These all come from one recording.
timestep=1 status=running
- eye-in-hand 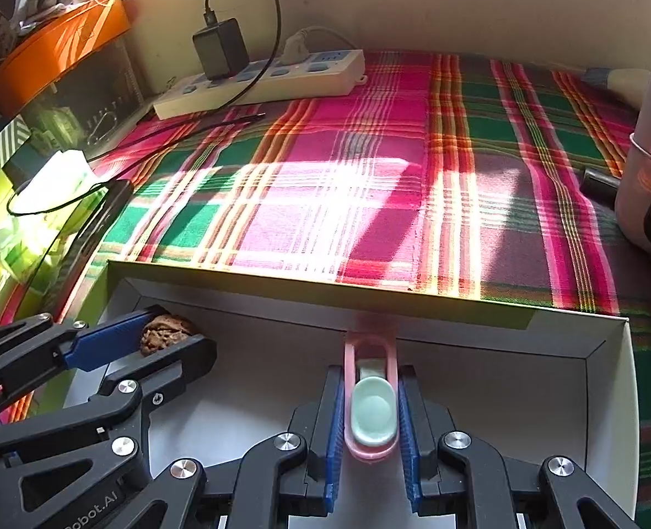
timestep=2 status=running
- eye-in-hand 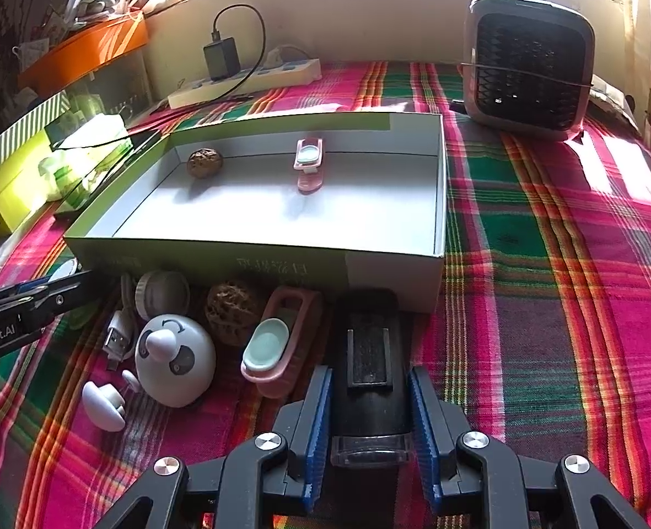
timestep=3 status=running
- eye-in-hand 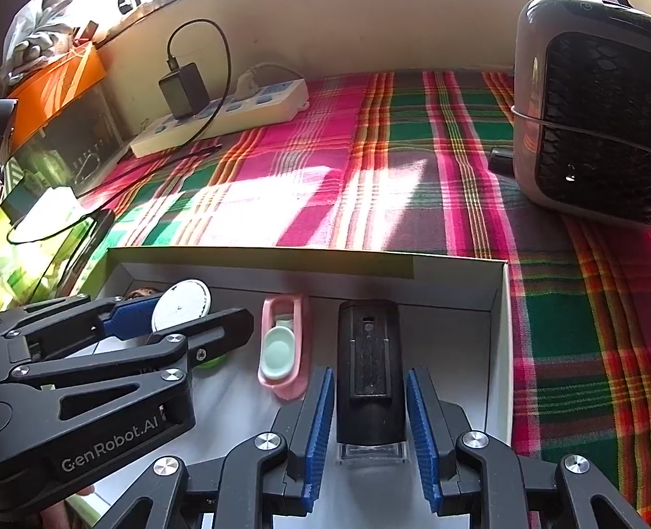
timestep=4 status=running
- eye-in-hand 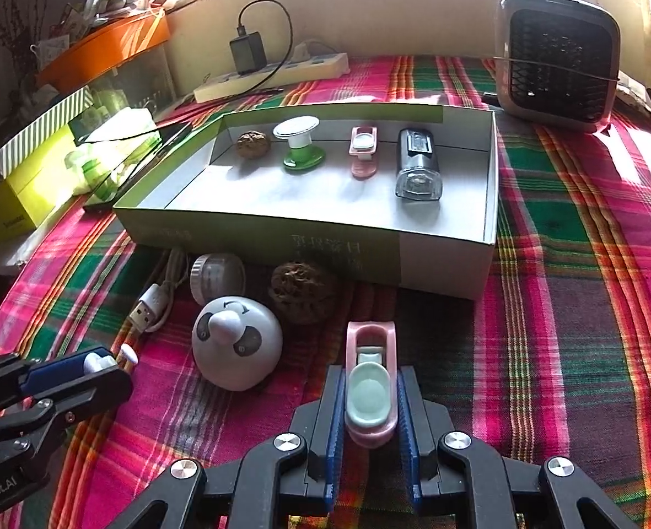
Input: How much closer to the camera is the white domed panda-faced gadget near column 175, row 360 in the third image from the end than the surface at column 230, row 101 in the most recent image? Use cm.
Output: 34
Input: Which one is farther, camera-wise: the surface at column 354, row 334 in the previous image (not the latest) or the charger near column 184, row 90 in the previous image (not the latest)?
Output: charger near column 184, row 90 in the previous image (not the latest)
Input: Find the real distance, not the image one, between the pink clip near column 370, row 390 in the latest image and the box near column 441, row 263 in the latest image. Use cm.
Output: 6
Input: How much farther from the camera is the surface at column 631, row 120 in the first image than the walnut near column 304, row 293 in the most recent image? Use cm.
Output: 7
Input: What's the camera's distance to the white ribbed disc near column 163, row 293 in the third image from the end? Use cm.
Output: 15
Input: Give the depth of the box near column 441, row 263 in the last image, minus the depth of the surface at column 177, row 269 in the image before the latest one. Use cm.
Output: -6
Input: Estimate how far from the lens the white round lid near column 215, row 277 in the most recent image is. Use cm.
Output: 16
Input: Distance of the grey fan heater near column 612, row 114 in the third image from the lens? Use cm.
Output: 11
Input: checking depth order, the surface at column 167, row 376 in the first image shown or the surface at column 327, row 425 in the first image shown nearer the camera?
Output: surface at column 327, row 425 in the first image shown
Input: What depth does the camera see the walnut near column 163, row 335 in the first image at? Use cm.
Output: 14
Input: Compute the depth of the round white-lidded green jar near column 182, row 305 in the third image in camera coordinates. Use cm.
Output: 15
